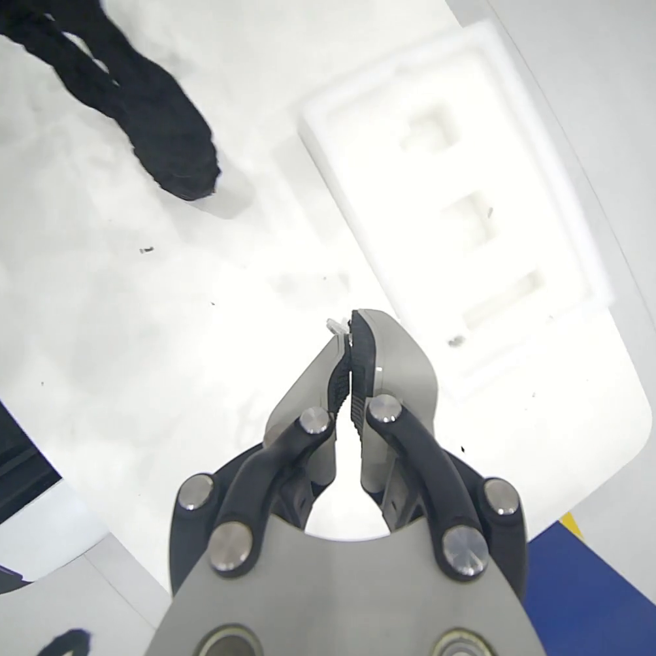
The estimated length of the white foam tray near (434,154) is three hundred six millimetres.
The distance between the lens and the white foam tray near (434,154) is two hundred eighty-seven millimetres.
